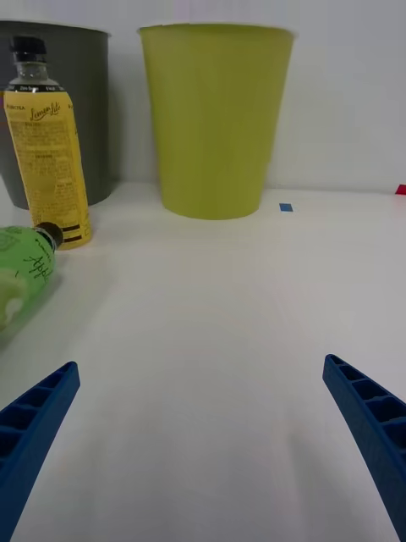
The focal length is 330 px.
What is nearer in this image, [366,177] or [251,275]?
[251,275]

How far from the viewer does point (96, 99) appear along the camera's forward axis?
0.45 meters

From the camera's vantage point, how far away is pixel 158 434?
19.3cm

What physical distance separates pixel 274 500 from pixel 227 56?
0.40m

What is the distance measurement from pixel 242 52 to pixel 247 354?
12.65 inches

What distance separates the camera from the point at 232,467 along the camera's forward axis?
17.9cm

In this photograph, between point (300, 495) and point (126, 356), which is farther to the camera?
point (126, 356)

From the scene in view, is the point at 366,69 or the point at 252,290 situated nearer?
the point at 252,290

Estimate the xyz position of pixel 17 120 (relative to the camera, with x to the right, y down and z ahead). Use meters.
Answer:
(-0.173, -0.142, 0.309)

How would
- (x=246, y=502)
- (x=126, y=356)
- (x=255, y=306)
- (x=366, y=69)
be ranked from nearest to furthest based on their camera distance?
1. (x=246, y=502)
2. (x=126, y=356)
3. (x=255, y=306)
4. (x=366, y=69)

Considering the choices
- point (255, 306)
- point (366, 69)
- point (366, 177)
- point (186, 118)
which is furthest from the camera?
point (366, 177)

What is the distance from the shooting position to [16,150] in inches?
13.06

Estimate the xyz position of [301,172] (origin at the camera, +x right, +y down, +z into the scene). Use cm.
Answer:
(18.4, -18.4, 61.2)

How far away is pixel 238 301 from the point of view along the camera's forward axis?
0.31 meters

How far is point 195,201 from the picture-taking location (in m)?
0.47

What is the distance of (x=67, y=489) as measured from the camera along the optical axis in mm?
166

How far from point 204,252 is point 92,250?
13.1cm

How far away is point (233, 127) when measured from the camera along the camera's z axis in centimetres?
41.0

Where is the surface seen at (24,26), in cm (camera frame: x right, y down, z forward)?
(-19.3, -26.8, 36.0)

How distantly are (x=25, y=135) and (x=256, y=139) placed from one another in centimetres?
27.1

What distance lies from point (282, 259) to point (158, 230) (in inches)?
6.52

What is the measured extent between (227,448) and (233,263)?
0.707ft

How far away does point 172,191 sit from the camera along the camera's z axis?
48.0 centimetres
